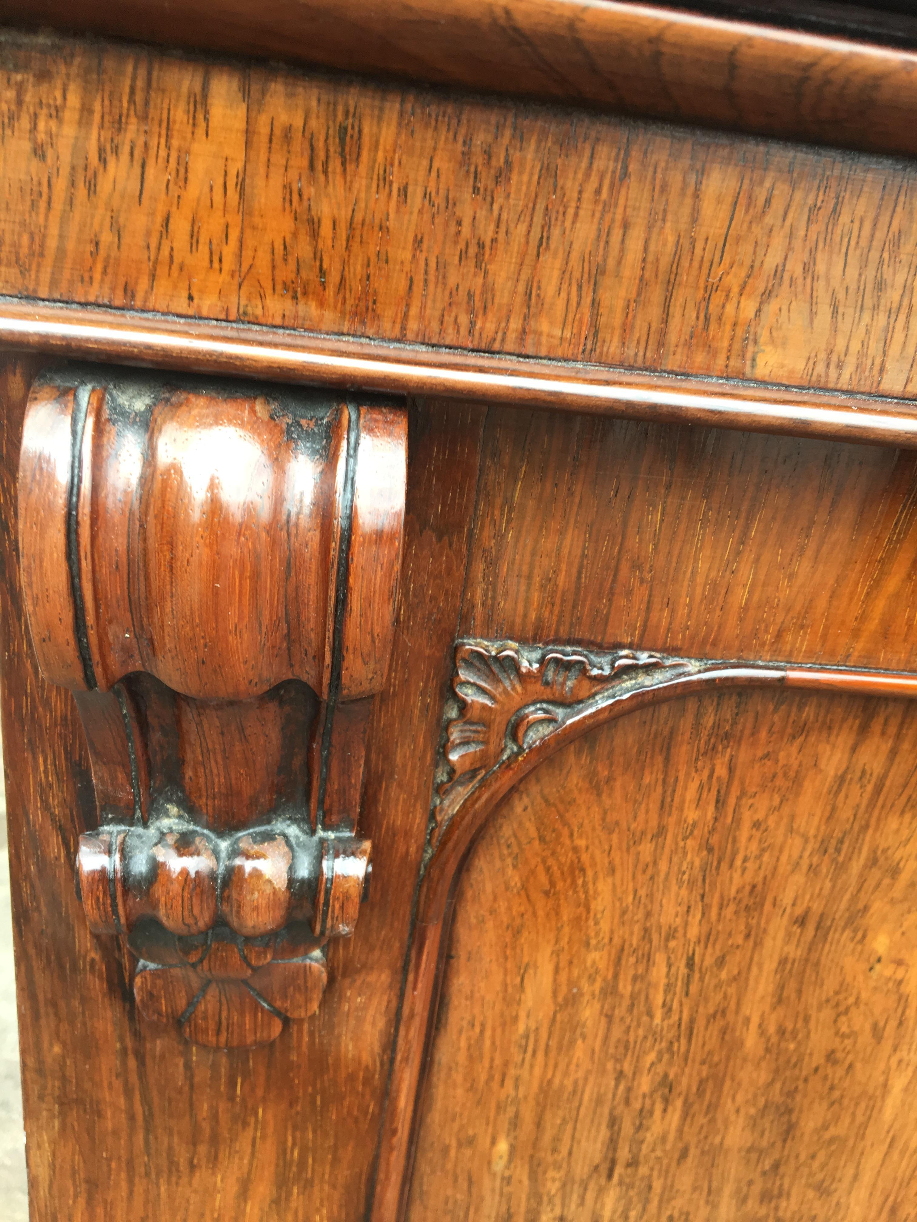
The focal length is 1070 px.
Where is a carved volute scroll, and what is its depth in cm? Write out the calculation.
Location: (215, 672)
Endpoints: (191, 379), (240, 1044)
Size in the image = sqrt((240 - 191)^2 + (1044 - 379)^2) = 667 px
Physical size: about 13.3 cm
Depth = focal length * physical size / size in the image = 1070 * 13.3 / 667 = 21.3 cm
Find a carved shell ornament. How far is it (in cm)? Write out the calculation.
Location: (523, 704)
Endpoints: (443, 750), (682, 660)
Size in the image = sqrt((682 - 443)^2 + (750 - 660)^2) = 255 px
Physical size: about 6.2 cm
Depth = focal length * physical size / size in the image = 1070 * 6.2 / 255 = 26.0 cm
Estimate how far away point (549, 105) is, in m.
0.204
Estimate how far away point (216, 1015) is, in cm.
27.4
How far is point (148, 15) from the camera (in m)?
0.187
